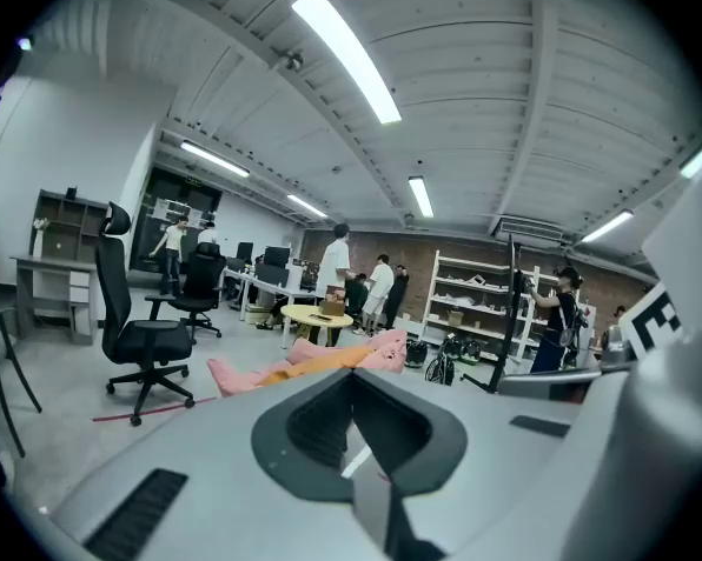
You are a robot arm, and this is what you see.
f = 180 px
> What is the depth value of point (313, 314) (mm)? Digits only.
1321
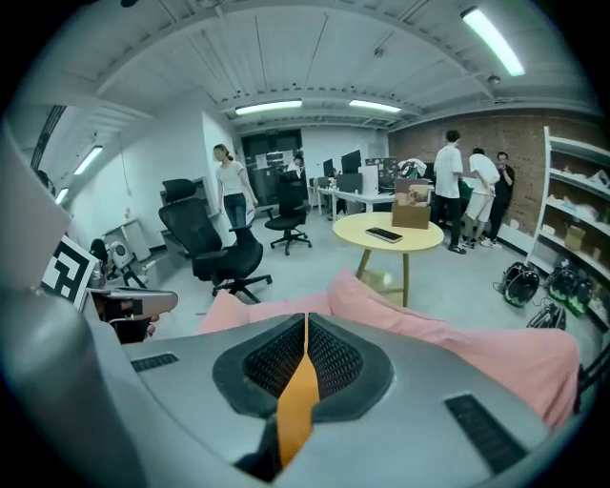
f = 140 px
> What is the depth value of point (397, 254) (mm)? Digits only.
1687
